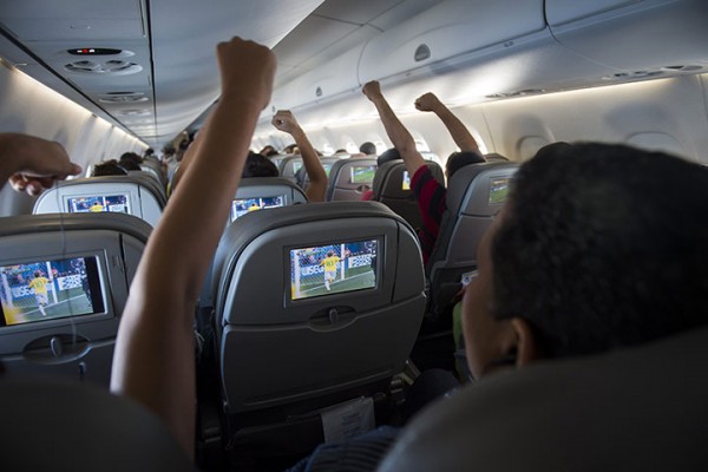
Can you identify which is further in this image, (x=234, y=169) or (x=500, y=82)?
(x=500, y=82)

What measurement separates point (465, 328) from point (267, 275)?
91 cm

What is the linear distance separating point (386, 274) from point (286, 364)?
0.54 metres

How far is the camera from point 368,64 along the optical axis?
6105 millimetres

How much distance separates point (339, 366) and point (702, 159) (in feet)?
14.2

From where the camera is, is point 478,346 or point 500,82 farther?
point 500,82

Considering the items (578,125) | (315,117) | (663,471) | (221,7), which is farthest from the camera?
(315,117)

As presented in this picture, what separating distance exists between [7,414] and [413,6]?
213 inches

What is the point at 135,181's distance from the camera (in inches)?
127

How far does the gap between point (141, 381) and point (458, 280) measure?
311 centimetres

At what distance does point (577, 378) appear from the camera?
1.18ft

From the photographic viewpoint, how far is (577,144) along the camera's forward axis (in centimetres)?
55

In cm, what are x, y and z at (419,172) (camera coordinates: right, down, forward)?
(49, -47, 311)

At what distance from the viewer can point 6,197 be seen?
5.95 m

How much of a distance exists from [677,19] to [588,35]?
60cm

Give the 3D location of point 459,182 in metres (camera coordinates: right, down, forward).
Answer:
(0.78, -0.39, 3.04)

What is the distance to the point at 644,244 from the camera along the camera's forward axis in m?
0.40

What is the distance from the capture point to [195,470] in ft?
1.47

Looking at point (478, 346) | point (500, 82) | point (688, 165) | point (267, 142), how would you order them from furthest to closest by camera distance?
point (267, 142), point (500, 82), point (478, 346), point (688, 165)

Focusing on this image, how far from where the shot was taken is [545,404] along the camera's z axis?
0.35 meters

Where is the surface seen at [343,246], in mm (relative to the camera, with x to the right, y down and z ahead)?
(-38, 38, 1575)

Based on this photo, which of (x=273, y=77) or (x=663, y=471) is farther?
(x=273, y=77)

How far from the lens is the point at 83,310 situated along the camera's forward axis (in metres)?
1.47
